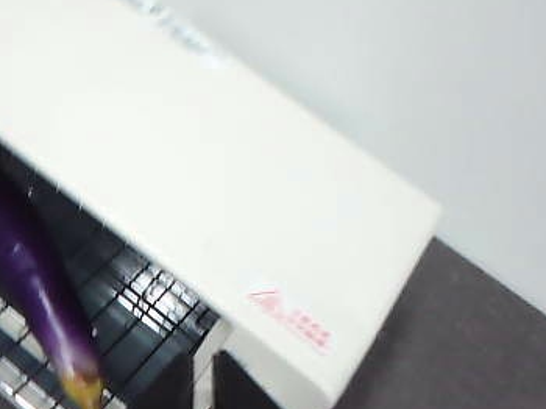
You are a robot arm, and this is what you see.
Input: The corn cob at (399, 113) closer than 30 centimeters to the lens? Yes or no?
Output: This photo doesn't show any corn cob.
Input: In terms of distance to the camera, which is greater: point (63, 16) or point (490, 114)?
Output: Point (490, 114)
Input: Locate an eggplant and estimate the distance from the camera (cm).
Output: (25, 261), 45.1 centimeters
